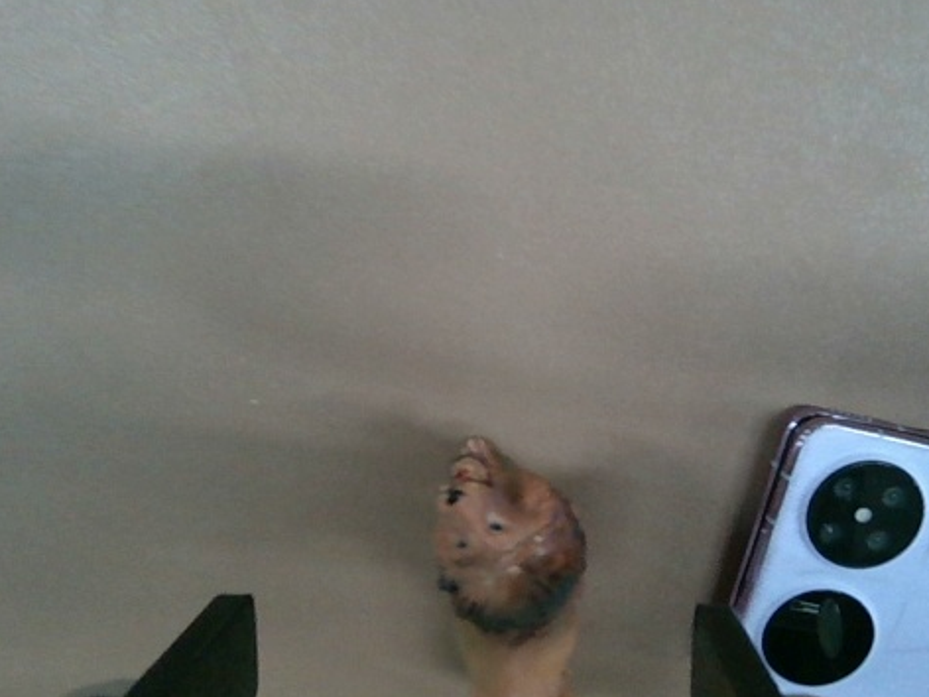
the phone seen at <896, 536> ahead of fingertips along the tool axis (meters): 0.040
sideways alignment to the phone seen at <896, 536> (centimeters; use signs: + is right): +11.0
